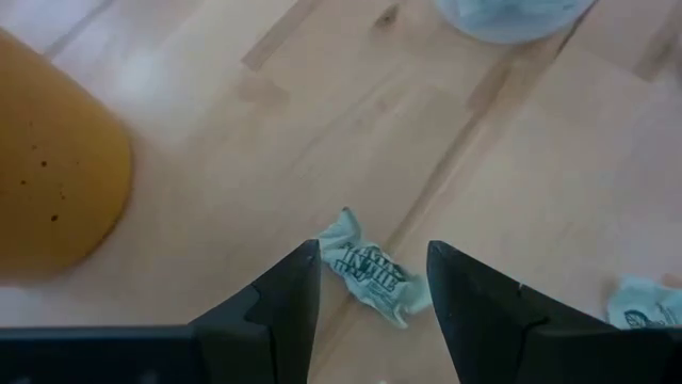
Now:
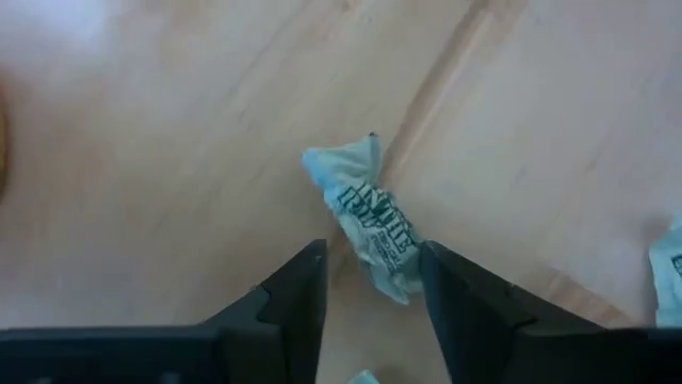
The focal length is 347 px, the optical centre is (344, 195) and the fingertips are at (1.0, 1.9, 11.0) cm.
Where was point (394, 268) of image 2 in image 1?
[390, 303]
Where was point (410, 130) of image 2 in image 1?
[422, 204]
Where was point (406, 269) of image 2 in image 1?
[402, 299]
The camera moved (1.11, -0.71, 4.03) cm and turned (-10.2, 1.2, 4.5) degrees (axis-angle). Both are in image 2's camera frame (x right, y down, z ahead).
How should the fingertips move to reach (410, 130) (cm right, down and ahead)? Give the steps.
Same point in image 1: (422, 204)
Lens distortion: small
Without the rotation = (422, 204) rotated by (10.2, -1.2, -4.5) degrees = (413, 136)
Parallax in y = 136 − 130 = 6 px, too small to triangulate
Estimated depth ≈ 11.6 cm
Right of the camera = (x − centre x) × depth / focal length = (410 − 344) × 11.6 / 347 = 2.2 cm
Down from the camera = (y − centre y) × depth / focal length = (130 − 195) × 11.6 / 347 = -2.2 cm
From the fingertips = (right, down, depth) − fingertips = (2.2, -2.2, 11.6) − (1.0, 1.9, 11.0) = (1.2, -4.1, 0.6) cm
If I closed now, would that point be between the fingertips? no
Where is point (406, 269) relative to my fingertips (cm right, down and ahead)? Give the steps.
Same point in image 1: (402, 299)
Lens distortion: small
Without the rotation = (402, 299) rotated by (10.2, -1.2, -4.5) degrees = (398, 230)
Parallax in y = 230 − 269 = -39 px
Pixels from centre = 230 − 195 = 35 px
Depth = (focal length × move down − pixels from centre × move ahead) / parallax = (347 × (-0.71) − 35 × 4.03) / (-39) = (-246.37 − 141.05) / (-39) = -387.42 / (-39) = 9.9 cm
Right of the camera = (x − centre x) × depth / focal length = (406 − 344) × 9.9 / 347 = 1.8 cm
Down from the camera = (y − centre y) × depth / focal length = (269 − 195) × 9.9 / 347 = 2.1 cm
From the fingertips = (right, down, depth) − fingertips = (1.8, 2.1, 9.9) − (1.0, 1.9, 11.0) = (0.8, 0.2, -1.1) cm
If I closed now, would that point be between the fingertips? yes
